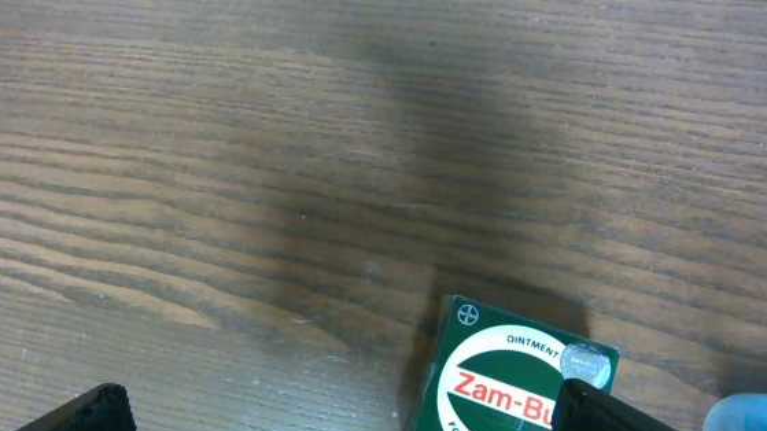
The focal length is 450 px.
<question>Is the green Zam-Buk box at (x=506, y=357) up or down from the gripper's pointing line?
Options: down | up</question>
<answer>down</answer>
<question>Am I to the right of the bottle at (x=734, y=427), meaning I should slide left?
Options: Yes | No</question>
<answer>No</answer>
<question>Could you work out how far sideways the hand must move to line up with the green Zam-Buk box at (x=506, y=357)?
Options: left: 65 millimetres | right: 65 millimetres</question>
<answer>right: 65 millimetres</answer>
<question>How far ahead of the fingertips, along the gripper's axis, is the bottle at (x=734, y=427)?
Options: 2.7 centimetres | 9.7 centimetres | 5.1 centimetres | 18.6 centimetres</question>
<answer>5.1 centimetres</answer>
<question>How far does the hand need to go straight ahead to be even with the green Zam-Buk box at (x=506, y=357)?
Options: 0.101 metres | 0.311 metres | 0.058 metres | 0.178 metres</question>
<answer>0.058 metres</answer>
